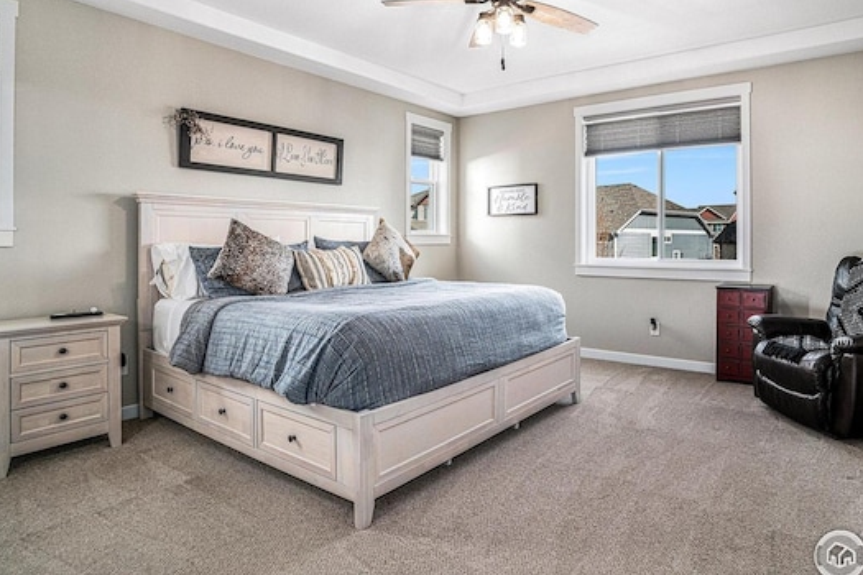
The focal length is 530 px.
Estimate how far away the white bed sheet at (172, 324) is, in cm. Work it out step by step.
Endpoints: (195, 299), (166, 356)
Actual size ~ 39.0 cm
Size in pixels = sqrt((195 - 166)**2 + (356 - 299)**2) = 64 px
Distance = focal length * actual size / size in pixels = 530 * 39.0 / 64 = 323.0 cm
